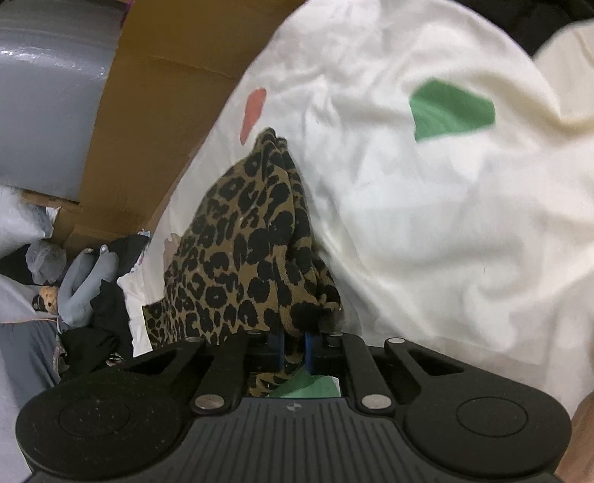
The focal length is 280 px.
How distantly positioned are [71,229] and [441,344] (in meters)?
0.87

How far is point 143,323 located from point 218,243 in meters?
0.42

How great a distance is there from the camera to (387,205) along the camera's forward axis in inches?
5.97

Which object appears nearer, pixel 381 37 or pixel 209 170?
pixel 381 37

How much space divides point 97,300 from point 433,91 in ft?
2.48

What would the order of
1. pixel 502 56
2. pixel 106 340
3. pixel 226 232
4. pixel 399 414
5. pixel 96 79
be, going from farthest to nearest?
1. pixel 106 340
2. pixel 96 79
3. pixel 226 232
4. pixel 502 56
5. pixel 399 414

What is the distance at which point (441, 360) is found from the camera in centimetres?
7.2

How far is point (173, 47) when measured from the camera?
30.3 cm

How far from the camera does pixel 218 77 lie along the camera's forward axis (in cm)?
37.3

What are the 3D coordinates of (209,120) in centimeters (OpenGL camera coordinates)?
(-15.0, 20.9, -44.5)

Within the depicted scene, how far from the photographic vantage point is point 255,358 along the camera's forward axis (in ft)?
0.29

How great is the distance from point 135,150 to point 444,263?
55.4 centimetres

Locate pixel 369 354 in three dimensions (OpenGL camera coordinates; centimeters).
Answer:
(2.2, -3.4, -8.0)

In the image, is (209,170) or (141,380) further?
(209,170)

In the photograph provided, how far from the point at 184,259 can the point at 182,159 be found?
1.092 ft

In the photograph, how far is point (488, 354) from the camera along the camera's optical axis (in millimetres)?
93

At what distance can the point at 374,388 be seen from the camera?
2.41 inches

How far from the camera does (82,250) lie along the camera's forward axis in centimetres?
72.2

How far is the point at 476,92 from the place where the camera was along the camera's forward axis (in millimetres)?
113

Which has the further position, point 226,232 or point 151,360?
point 226,232

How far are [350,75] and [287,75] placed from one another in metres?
0.10

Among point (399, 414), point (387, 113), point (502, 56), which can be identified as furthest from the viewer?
point (387, 113)

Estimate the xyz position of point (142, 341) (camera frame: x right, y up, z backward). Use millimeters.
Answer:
(-315, -200, -497)
